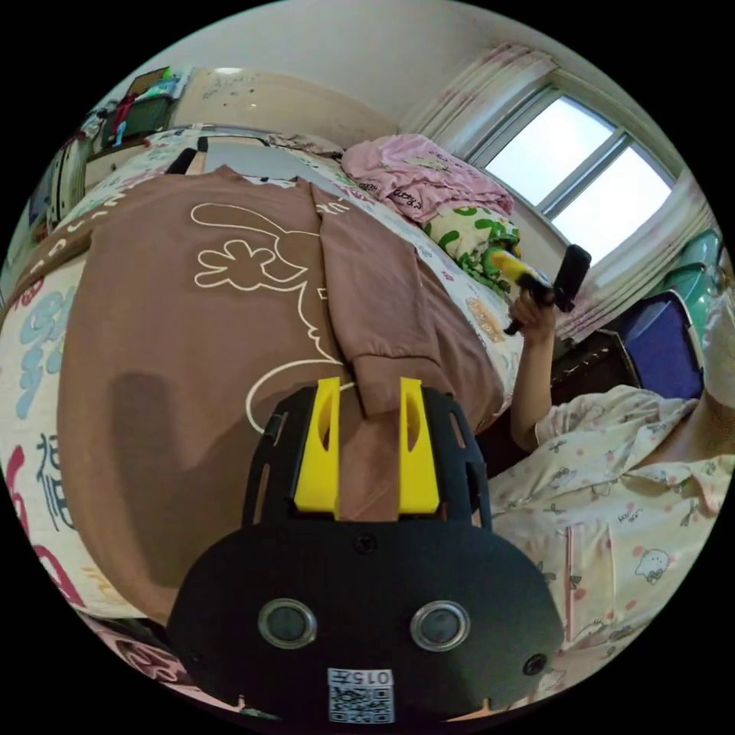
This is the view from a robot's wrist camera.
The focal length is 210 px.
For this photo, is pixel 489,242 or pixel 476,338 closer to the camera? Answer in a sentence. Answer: The nearer one is pixel 476,338.
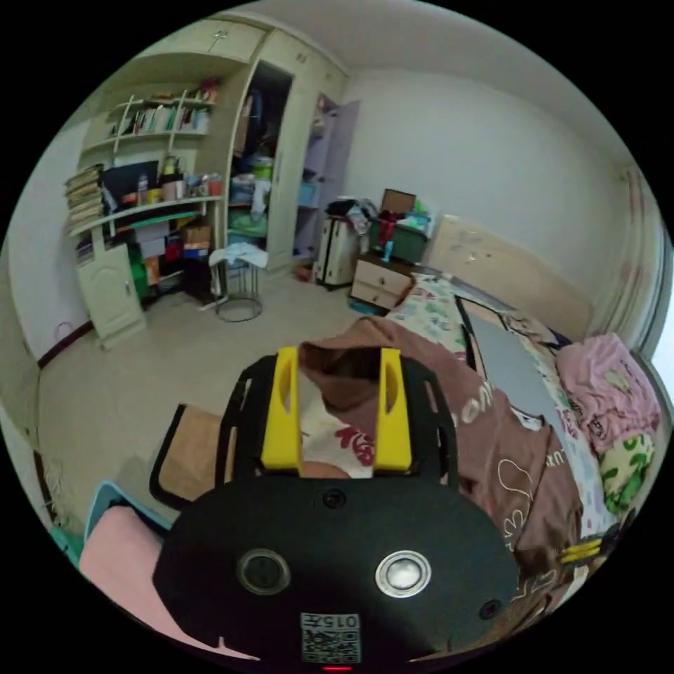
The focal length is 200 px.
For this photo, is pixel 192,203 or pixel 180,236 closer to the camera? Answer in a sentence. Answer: The nearer one is pixel 192,203.
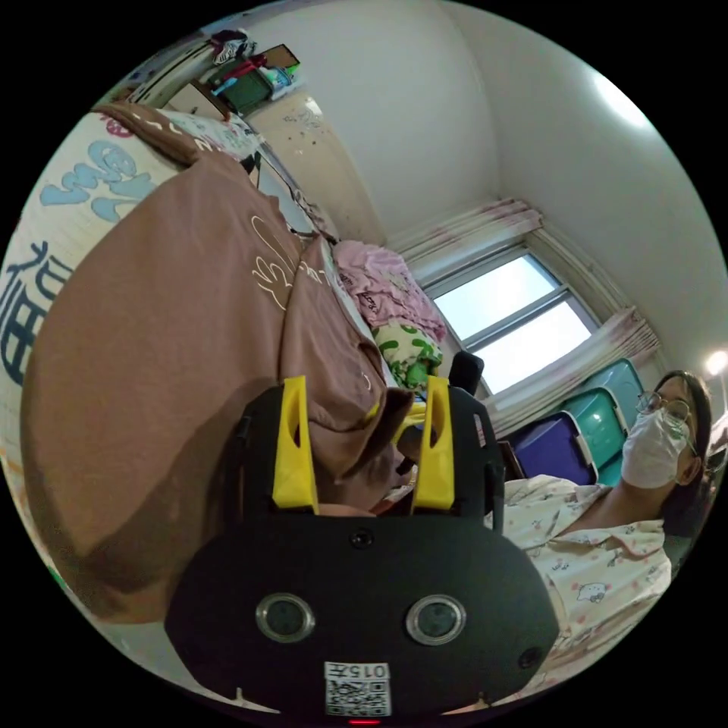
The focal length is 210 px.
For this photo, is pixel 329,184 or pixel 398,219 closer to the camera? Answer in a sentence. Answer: The nearer one is pixel 329,184.
